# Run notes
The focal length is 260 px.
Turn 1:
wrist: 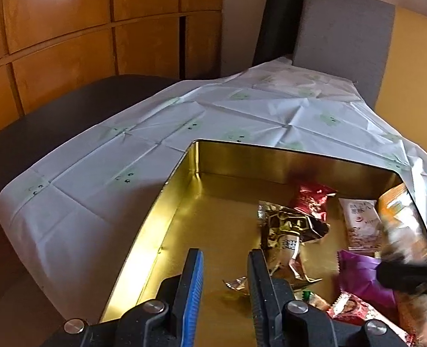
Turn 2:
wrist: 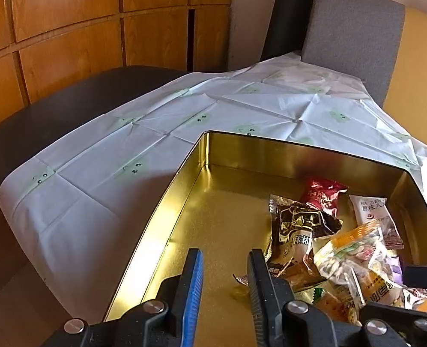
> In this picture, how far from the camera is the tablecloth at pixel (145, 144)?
39 centimeters
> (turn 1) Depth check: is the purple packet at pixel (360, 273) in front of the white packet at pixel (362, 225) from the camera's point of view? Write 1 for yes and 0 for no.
1
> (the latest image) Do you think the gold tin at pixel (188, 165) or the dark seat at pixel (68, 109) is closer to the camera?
The gold tin
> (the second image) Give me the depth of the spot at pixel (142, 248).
19 centimeters
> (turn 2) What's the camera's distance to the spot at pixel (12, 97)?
53 centimeters
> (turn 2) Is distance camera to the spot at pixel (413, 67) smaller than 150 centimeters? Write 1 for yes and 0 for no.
1
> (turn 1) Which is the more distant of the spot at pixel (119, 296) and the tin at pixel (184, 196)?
The tin at pixel (184, 196)
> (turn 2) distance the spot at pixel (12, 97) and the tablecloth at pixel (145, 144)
48 centimeters
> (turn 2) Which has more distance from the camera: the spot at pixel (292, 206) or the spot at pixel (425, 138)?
The spot at pixel (425, 138)
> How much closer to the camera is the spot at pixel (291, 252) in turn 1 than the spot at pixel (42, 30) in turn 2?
32 centimeters
